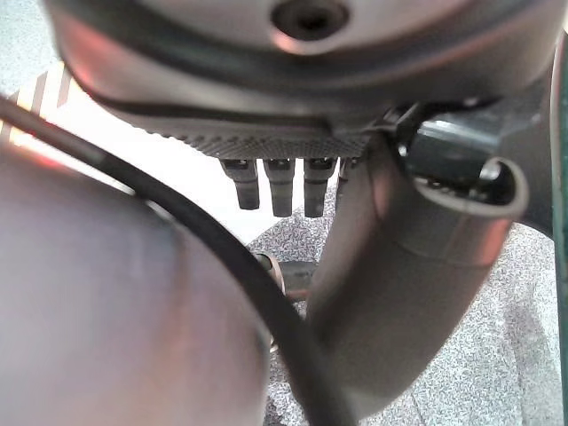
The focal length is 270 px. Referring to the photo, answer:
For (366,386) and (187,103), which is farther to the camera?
(366,386)

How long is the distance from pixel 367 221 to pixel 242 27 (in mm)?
48

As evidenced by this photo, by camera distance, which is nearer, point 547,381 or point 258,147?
point 258,147

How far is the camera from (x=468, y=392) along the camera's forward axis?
0.50 meters

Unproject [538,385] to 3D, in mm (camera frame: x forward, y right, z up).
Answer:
(510, 466, -312)

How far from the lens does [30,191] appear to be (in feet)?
0.16

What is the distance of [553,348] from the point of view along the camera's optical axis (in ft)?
1.72

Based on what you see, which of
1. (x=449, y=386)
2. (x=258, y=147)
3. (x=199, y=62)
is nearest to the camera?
(x=199, y=62)

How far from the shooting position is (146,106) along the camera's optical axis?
0.205 feet

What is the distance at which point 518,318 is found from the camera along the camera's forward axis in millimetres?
532

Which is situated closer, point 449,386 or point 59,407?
point 59,407

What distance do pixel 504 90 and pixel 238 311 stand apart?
0.07 metres

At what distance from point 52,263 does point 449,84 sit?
0.09 meters

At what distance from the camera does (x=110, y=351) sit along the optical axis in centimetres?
6.5

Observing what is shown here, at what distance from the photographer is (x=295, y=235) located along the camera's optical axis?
0.51 m

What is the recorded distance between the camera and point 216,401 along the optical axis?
0.06 metres

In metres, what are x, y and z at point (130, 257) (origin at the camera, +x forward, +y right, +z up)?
(0.050, -0.031, -0.006)

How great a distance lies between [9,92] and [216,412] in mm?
711

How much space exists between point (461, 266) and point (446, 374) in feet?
1.88

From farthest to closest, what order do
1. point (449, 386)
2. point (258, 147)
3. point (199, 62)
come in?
point (449, 386) → point (258, 147) → point (199, 62)

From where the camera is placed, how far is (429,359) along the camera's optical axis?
0.260 feet

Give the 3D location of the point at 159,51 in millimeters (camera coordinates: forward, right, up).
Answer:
(51, -26, 33)

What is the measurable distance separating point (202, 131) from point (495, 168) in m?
0.07
